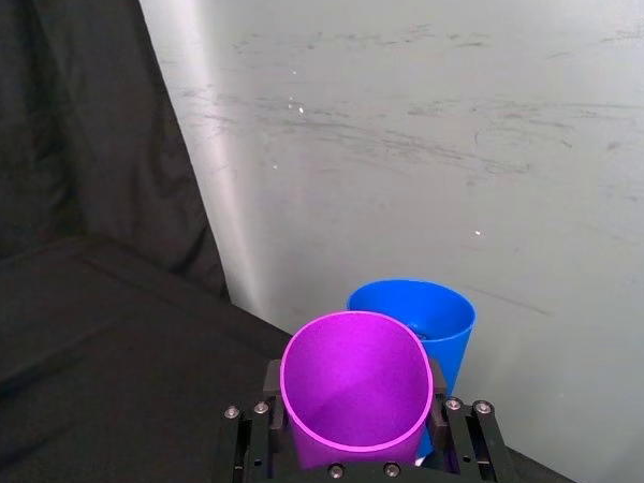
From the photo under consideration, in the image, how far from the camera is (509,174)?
512mm

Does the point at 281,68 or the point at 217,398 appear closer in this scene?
the point at 217,398

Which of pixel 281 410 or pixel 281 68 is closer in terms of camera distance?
pixel 281 410

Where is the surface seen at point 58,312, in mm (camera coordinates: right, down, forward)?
(-342, 93, 545)

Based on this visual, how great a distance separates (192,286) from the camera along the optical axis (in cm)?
58.1

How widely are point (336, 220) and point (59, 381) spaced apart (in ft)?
1.548

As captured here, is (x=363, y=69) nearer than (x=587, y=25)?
No

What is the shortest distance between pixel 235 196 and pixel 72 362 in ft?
1.787

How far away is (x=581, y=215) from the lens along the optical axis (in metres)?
0.475

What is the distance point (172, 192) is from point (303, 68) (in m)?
0.359

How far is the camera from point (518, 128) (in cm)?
48.4

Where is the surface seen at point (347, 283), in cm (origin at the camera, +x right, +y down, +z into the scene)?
(4.8, 8.0, 80.2)

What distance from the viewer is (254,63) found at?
735 mm

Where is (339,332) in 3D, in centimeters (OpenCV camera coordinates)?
(0.7, 3.5, 16.6)

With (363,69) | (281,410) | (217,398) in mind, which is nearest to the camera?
(281,410)

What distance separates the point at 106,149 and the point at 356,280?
1.684 feet

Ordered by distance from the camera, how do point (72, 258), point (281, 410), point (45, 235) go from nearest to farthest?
point (281, 410) → point (72, 258) → point (45, 235)

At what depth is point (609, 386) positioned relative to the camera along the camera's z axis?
0.535m

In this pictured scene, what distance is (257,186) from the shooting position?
873mm

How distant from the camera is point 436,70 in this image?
1.715 feet

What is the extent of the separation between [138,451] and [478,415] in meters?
0.323

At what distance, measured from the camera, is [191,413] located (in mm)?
387

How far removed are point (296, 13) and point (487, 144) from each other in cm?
35.0
